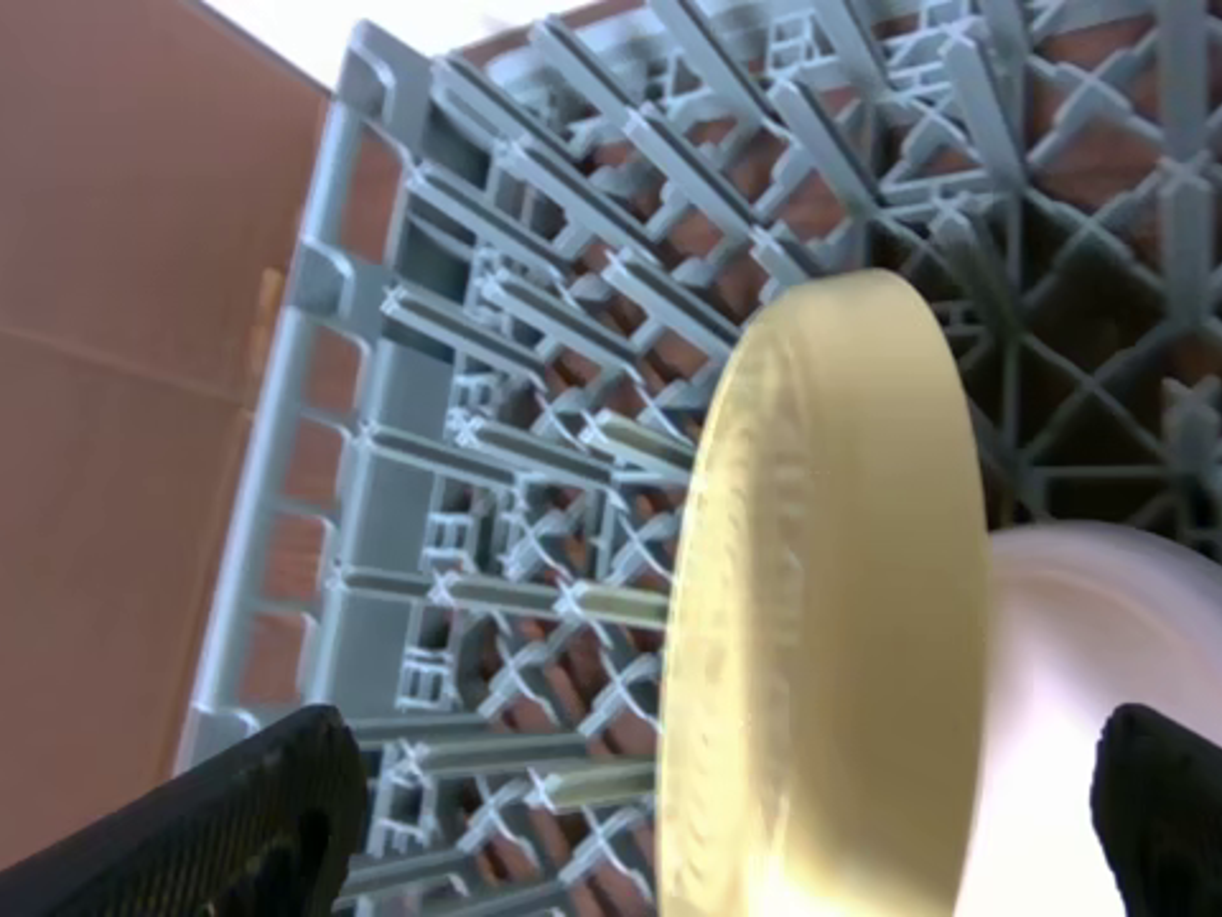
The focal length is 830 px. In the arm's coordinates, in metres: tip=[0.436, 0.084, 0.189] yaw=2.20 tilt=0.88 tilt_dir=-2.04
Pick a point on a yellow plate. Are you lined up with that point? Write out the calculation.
Yellow plate: pixel (823, 671)
Going straight down, the gripper lands at: (812, 745)
Gap right in the picture ≈ 0.003 m
Gap up in the picture ≈ 0.010 m
Picture right, in the arm's axes = (cos(yaw), sin(yaw)) = (cos(2.20), sin(2.20)) = (-0.589, 0.808)
Picture up, in the arm's axes = (-sin(yaw), cos(yaw)) = (-0.808, -0.589)
Move = gap right × picture right + gap up × picture up = 0.003 × (-0.589, 0.808) + 0.010 × (-0.808, -0.589) = (-0.010, -0.003) m
Goal = tip + move = (0.436, 0.084) + (-0.010, -0.003) = (0.426, 0.081) m
Length of the move = √((-0.010)² + (-0.003)²) = 0.010 m
Lined up (within 0.02 m)? 0.010 < 0.02, so yes
